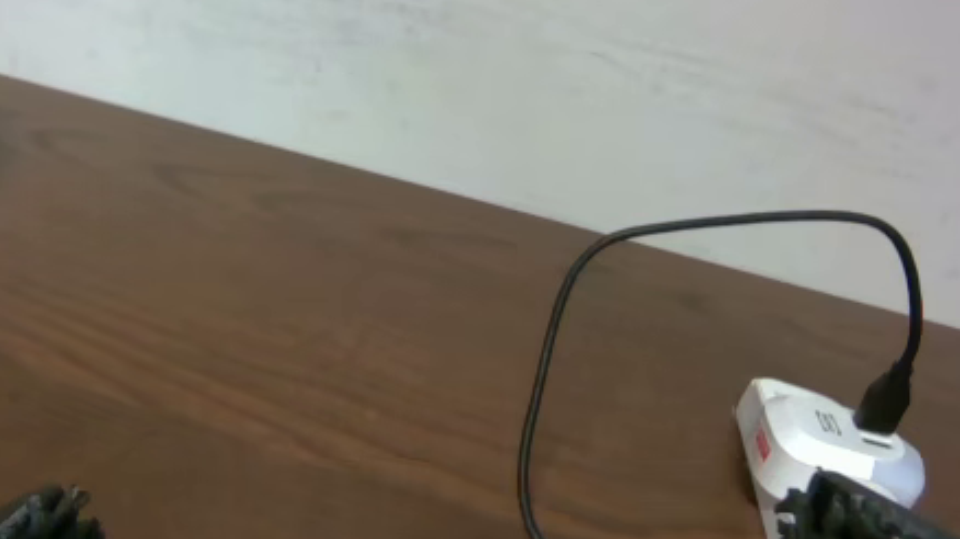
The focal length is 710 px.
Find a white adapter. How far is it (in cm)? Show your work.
Location: (803, 437)
Opposite edges: (755, 488), (913, 449)
Size in the image = √((913 - 755)² + (488 - 449)²) = 163 px
Actual size ≈ 7.3 cm
Depth = focal length · actual size / size in the image = 710 · 7.3 / 163 = 31.8 cm
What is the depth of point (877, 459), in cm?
31.7
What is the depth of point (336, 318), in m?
0.432
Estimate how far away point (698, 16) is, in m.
0.518
